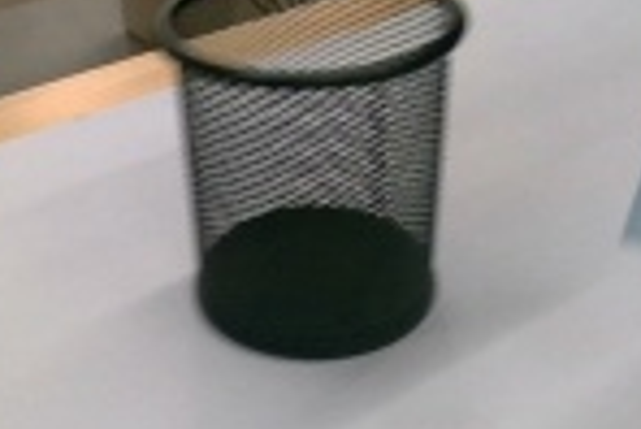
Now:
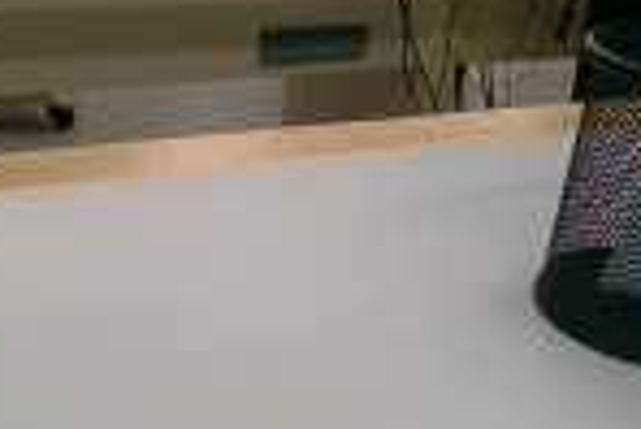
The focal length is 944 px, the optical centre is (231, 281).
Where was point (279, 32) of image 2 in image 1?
out of view
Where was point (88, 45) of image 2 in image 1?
out of view
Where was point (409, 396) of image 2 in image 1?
out of view
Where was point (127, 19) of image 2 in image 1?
out of view
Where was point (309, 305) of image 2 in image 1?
out of view
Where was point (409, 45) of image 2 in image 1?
out of view
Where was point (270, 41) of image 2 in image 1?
out of view
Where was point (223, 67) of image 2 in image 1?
out of view
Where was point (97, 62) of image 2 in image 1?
out of view
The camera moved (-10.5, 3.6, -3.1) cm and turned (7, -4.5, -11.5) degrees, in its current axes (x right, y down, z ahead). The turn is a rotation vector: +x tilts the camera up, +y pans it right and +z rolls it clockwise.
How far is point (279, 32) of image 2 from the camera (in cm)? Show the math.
In image 1: out of view, so can't triangulate
Depth ~ 159.1 cm
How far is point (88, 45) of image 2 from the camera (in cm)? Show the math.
In image 1: out of view, so can't triangulate
Depth ~ 147.5 cm
